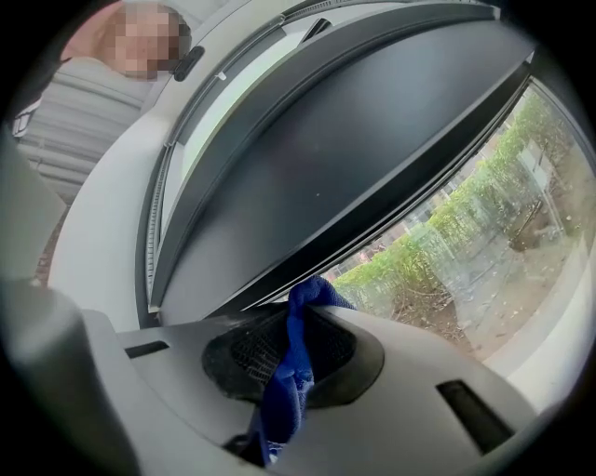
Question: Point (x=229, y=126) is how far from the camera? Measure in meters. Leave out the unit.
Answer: 0.079

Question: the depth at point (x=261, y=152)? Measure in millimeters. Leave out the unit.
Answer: 86

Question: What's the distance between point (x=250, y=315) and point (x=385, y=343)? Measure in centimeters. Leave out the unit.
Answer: 7.2

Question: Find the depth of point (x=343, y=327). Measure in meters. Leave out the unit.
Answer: 0.065

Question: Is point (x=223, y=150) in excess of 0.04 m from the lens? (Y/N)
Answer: Y

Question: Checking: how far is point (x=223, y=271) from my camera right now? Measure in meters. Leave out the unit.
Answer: 0.098

